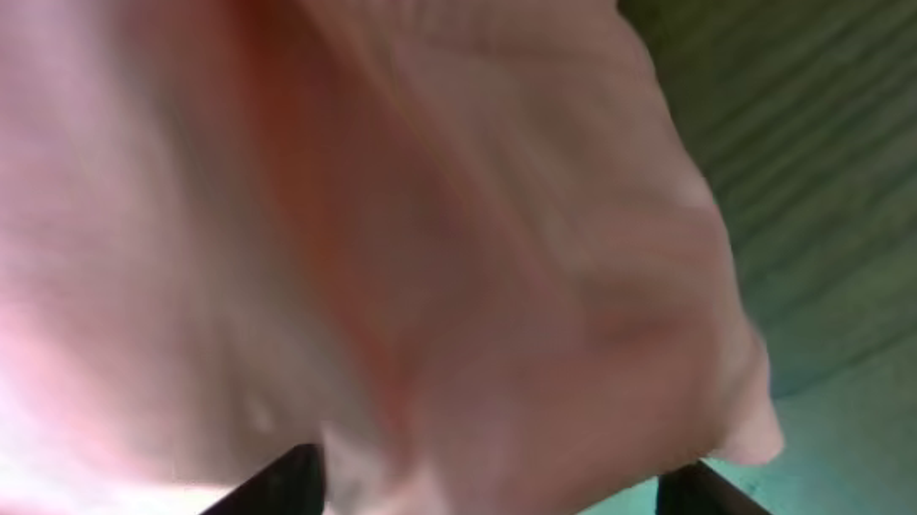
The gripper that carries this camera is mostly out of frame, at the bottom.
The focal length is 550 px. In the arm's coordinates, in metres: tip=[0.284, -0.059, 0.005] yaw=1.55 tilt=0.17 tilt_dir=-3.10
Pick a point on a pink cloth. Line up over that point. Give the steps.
Pink cloth: at (340, 230)
Spot straight below the gripper: (492, 437)
Error right in the picture ≈ -0.028 m
Error up in the picture ≈ 0.042 m
Picture right, in the arm's axes = (cos(yaw), sin(yaw)) = (cos(1.55), sin(1.55)) = (0.021, 1.000)
Picture up, in the arm's axes = (-sin(yaw), cos(yaw)) = (-1.000, 0.021)
Move = error right × picture right + error up × picture up = -0.028 × (0.021, 1.000) + 0.042 × (-1.000, 0.021) = (-0.043, -0.027) m
New position = tip + move = (0.284, -0.059) + (-0.043, -0.027) = (0.241, -0.086) m
Length of the move = √((-0.043)² + (-0.027)²) = 0.051 m
Lined up before the move (within 0.02 m)? 0.051 ≥ 0.02, so no
